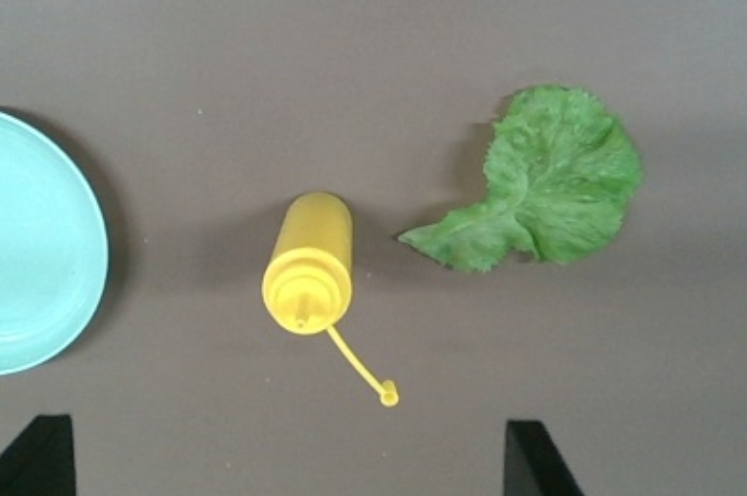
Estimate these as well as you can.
With respect to the green lettuce leaf, does a leftward slide of the gripper in the camera image move it toward it or away from it?
1: toward it 2: away from it
2
Which of the green lettuce leaf or the yellow squeeze bottle at 308,279 would a right-to-left scan of the image pass over second?
1: the green lettuce leaf 2: the yellow squeeze bottle
2
With y pointing up, when moving the mouse from the yellow squeeze bottle at 308,279 to the green lettuce leaf, is the vertical offset negative or positive?
1: positive 2: negative
1
